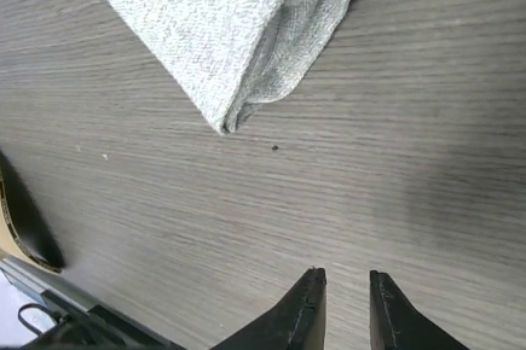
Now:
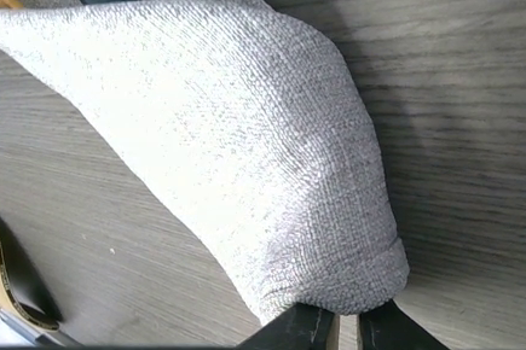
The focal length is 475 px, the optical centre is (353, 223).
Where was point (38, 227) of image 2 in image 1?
[36, 152]
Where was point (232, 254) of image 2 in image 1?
[203, 56]
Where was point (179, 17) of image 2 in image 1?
out of view
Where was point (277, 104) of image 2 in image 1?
out of view
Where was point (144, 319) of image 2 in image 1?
[138, 235]
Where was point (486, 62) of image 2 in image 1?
out of view
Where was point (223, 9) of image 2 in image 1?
out of view
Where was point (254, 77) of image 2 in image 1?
out of view
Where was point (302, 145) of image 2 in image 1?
out of view
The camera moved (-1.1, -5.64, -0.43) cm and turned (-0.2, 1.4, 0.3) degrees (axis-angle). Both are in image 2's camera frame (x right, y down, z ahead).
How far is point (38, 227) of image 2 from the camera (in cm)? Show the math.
In image 1: (36, 152)
Lens distortion: small
Corrected for the turn = (36, 152) rotated by (0.2, -1.4, -0.3) degrees = (18, 151)
Parallax in y = 151 - 227 = -76 px
Pixels from centre = 151 - 223 = -72 px
Depth = (focal length * move down - pixels from centre * move ahead) / parallax = (475 * (-5.64) - (-72) * (-0.43)) / (-76) = (-2679 - 30.96) / (-76) = -2709.96 / (-76) = 35.7 cm
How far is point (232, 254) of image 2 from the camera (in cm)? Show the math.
In image 1: (203, 56)
Lens distortion: small
Corrected for the turn = (203, 56) rotated by (0.2, -1.4, -0.3) degrees = (189, 54)
Parallax in y = 54 - 254 = -200 px
Pixels from centre = 54 - 223 = -169 px
Depth = (focal length * move down - pixels from centre * move ahead) / parallax = (475 * (-5.64) - (-169) * (-0.43)) / (-200) = (-2679 - 72.67) / (-200) = -2751.67 / (-200) = 13.8 cm
